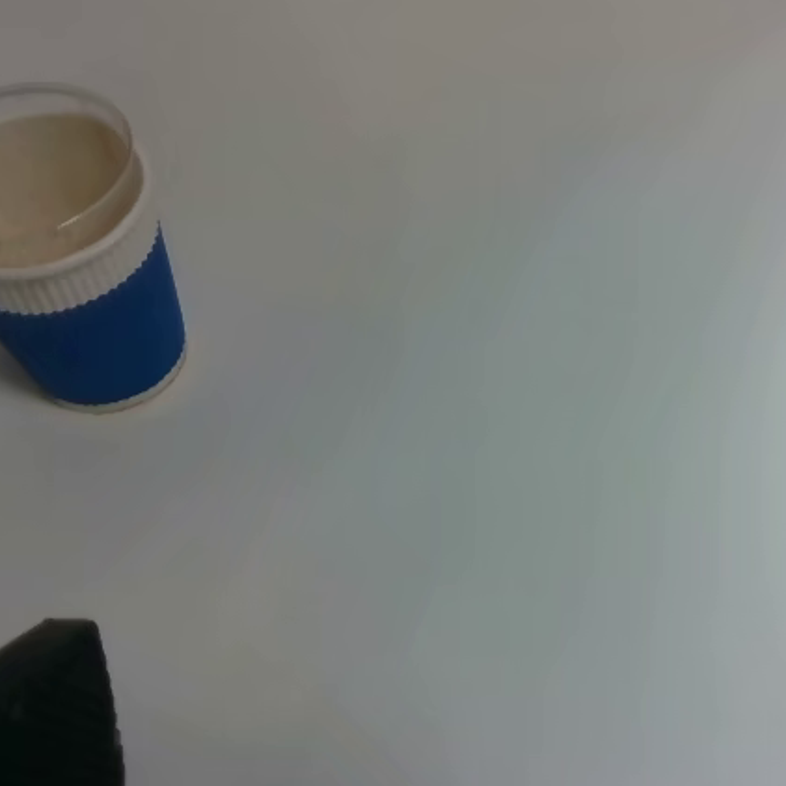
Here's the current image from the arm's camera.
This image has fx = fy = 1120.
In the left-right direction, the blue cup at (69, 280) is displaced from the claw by 15 cm to the left.
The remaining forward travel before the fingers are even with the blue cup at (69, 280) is 25 cm.
